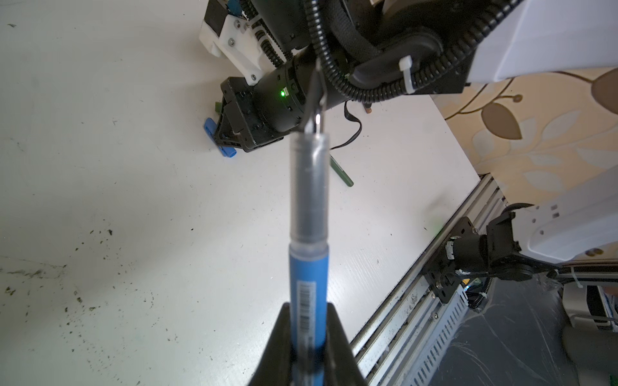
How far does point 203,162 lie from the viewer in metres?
0.292

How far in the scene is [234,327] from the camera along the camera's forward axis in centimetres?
25.5

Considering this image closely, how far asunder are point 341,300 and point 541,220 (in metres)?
0.279

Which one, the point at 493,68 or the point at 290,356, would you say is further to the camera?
the point at 493,68

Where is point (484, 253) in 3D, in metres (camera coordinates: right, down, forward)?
(0.307, 0.100, 0.375)

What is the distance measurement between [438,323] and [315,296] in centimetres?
42.9

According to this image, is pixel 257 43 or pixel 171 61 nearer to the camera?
pixel 257 43

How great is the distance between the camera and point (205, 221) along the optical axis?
273 mm

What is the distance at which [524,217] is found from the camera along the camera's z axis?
301 mm

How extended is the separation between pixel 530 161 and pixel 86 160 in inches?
33.89

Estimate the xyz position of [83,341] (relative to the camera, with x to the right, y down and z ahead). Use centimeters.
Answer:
(-21.2, 13.1, 20.2)

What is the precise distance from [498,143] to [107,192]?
0.811 m

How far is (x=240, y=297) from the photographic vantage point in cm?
26.6

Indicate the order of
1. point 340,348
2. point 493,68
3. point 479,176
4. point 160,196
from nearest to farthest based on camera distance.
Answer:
point 340,348 → point 493,68 → point 160,196 → point 479,176

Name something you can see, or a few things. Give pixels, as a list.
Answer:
- blue pen (309, 267)

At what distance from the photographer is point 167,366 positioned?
0.221 metres

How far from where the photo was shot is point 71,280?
0.689 feet

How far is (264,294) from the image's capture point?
10.94 inches
